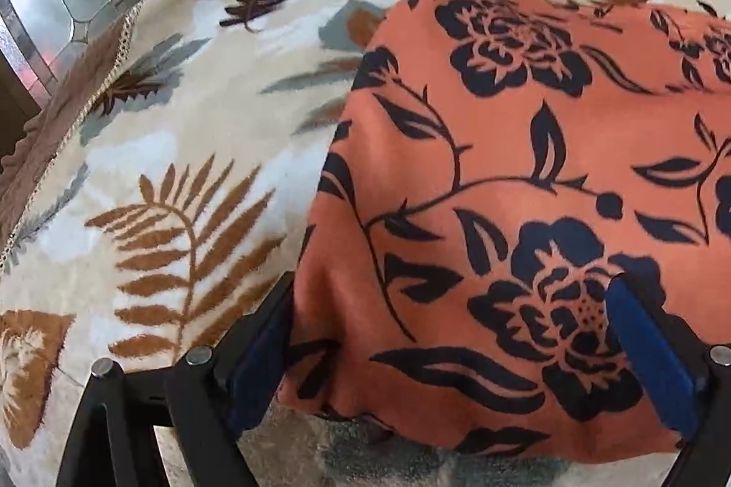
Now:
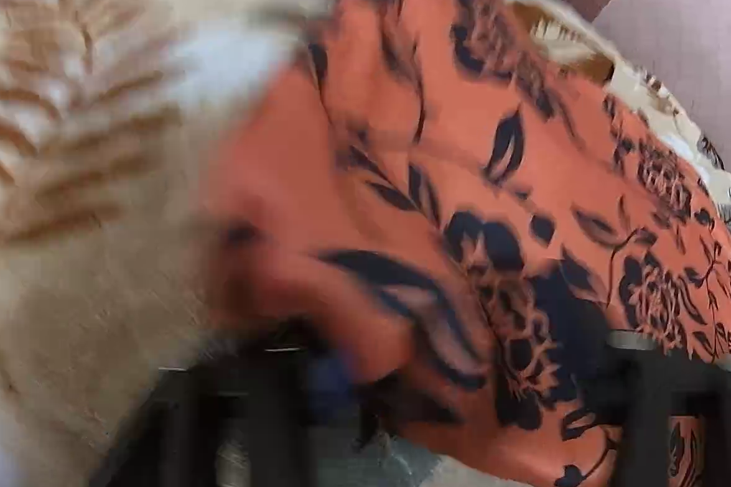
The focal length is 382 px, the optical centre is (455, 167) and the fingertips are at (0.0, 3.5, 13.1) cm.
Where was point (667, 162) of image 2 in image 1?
out of view
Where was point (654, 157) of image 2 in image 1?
[728, 44]
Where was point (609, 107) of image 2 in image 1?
[659, 21]
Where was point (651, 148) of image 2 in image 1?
[721, 37]
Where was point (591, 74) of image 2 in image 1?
out of view
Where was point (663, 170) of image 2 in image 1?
out of view
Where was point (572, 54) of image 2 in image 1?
out of view
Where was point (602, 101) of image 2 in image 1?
[650, 19]
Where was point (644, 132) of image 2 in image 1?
[708, 25]
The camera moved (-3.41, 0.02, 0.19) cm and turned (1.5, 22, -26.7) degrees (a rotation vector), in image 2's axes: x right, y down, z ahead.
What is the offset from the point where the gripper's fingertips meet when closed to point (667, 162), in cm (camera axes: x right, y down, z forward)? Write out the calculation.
In image 1: out of view, so can't triangulate
Depth by eye ≈ 26.7 cm
Right of the camera ≈ 16.7 cm
Down from the camera ≈ -0.4 cm
Offset = (right, down, depth) - fingertips = (16.7, -0.4, 26.7) - (0.0, 3.5, 13.1) = (16.7, -3.9, 13.6) cm
Between the fingers? no
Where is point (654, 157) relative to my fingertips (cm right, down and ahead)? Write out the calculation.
In image 1: (728, 44)
Lens distortion: too large to triangulate
Depth by eye ≈ 25.6 cm
Right of the camera ≈ 14.8 cm
Down from the camera ≈ -0.8 cm
Offset = (right, down, depth) - fingertips = (14.8, -0.8, 25.6) - (0.0, 3.5, 13.1) = (14.8, -4.3, 12.5) cm
Between the fingers? no
